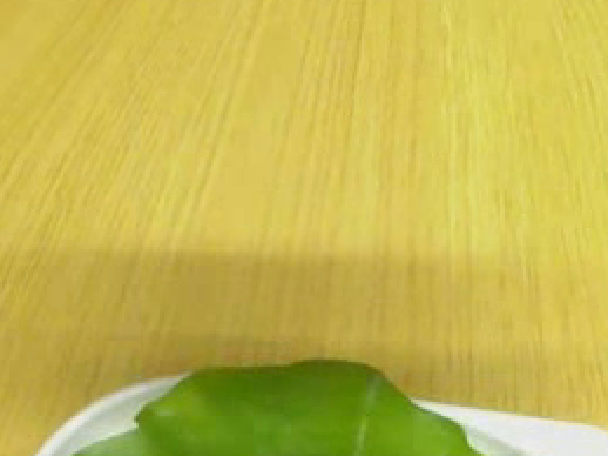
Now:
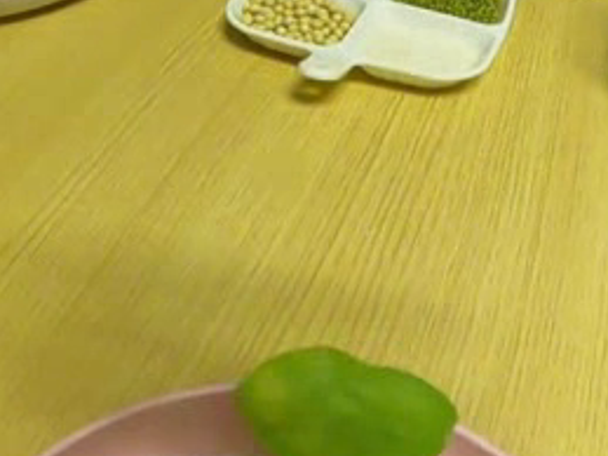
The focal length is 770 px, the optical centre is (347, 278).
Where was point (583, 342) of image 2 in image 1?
out of view
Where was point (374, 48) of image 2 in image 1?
out of view
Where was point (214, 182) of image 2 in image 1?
out of view
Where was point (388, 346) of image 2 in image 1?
out of view
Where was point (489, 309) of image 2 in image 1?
out of view
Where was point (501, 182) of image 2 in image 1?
out of view
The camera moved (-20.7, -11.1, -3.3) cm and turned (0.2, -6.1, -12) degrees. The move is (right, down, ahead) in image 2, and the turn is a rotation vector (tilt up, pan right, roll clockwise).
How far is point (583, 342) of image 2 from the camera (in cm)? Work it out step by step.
Match in image 1: out of view, so can't triangulate
Estimated depth: about 29.6 cm
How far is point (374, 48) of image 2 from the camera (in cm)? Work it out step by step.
Match in image 1: out of view, so can't triangulate
Estimated depth: about 40.6 cm
